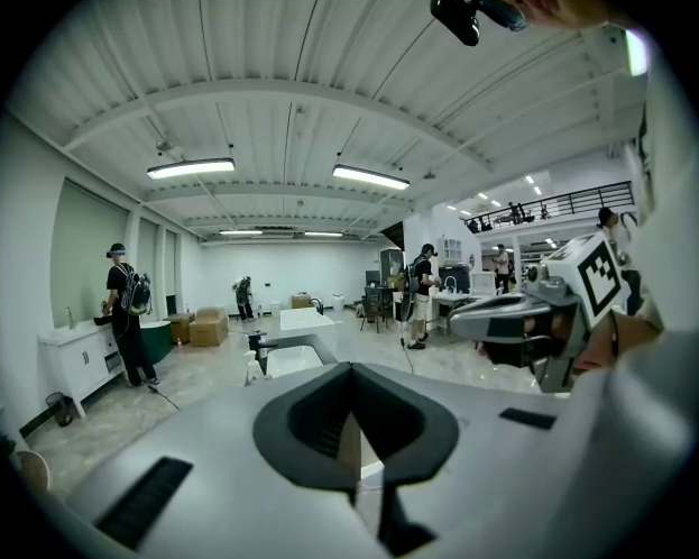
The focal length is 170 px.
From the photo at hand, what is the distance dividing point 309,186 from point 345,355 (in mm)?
3153

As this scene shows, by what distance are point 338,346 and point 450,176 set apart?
3841 mm

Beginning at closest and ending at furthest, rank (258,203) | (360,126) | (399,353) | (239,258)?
(360,126), (399,353), (258,203), (239,258)

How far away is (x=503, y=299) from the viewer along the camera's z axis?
0.557 ft

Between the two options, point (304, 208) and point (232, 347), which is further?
point (304, 208)

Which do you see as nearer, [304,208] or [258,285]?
[304,208]

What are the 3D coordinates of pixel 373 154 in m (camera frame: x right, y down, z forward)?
(0.346, -1.846, 2.150)

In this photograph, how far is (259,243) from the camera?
5145 mm

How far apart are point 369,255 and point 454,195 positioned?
3.56 metres

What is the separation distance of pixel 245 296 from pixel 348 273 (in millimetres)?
3449

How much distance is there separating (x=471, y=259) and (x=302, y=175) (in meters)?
6.05

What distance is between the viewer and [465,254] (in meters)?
5.20

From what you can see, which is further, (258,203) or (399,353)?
(258,203)

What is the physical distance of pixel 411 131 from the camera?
1477 mm

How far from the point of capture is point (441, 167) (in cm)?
236.8

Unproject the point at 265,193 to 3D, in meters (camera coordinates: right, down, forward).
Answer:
(-1.527, -1.562, 2.702)

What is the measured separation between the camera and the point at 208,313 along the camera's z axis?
9.951 feet

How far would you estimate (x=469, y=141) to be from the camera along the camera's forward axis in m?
1.48

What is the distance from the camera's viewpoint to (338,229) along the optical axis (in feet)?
17.30

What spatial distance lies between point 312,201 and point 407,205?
7.552 feet

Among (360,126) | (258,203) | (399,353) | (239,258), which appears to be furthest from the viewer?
(239,258)

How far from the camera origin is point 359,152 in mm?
2093

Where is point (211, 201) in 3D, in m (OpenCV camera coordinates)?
(-3.007, -1.704, 2.899)
